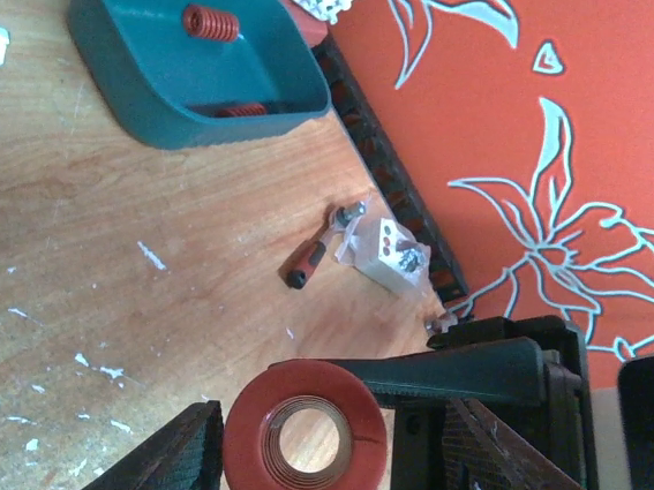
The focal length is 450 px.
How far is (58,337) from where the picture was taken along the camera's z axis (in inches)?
10.40

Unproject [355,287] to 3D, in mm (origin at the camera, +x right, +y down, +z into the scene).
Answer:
(33, 49, 512)

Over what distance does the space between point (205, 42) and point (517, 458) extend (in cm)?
50.5

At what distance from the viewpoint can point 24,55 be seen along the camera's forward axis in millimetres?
321

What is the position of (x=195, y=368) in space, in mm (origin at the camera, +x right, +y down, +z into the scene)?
(-95, 89, 323)

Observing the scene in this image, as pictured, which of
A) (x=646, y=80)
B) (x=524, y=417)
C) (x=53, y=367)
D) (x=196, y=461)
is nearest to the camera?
(x=196, y=461)

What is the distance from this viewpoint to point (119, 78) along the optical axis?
0.330 metres

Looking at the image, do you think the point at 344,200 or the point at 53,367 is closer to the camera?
the point at 53,367

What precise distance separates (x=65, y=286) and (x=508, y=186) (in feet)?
1.872

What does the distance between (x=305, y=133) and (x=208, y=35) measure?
154 mm

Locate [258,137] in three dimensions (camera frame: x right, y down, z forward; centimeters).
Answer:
(-7.1, -11.1, 47.3)

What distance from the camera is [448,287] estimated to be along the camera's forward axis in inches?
27.75

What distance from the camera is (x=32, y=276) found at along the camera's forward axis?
26.8cm

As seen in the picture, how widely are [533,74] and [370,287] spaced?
35.1 centimetres

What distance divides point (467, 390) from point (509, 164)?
57.7 cm

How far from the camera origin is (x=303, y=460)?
0.361 meters

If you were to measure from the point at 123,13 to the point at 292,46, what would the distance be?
178 mm

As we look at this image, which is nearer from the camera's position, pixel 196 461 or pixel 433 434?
pixel 196 461

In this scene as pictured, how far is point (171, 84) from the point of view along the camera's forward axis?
0.415m

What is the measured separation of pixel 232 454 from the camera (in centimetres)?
7.7

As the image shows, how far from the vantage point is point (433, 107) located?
0.661m

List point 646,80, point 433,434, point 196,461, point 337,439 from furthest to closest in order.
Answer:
1. point 646,80
2. point 337,439
3. point 433,434
4. point 196,461
